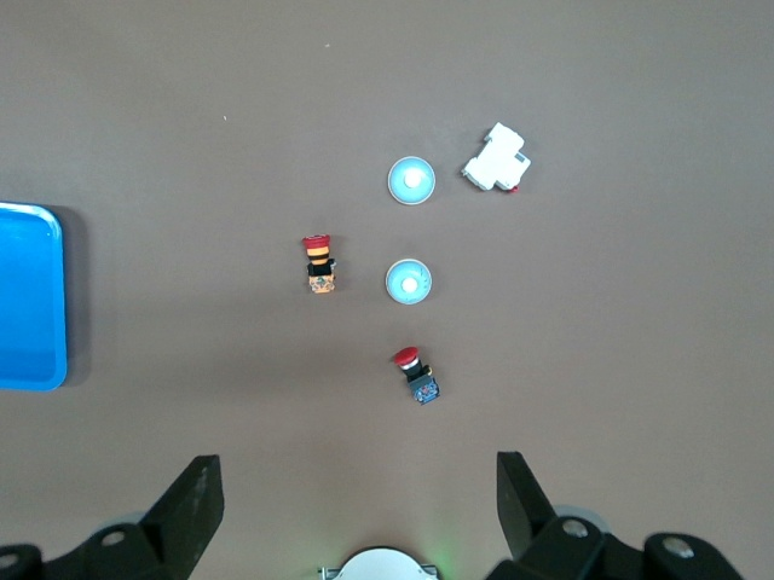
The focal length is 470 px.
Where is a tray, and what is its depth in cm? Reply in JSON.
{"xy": [33, 332], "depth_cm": 67.8}
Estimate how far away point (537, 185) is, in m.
0.647
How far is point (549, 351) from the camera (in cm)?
68.9
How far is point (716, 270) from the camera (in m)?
0.667
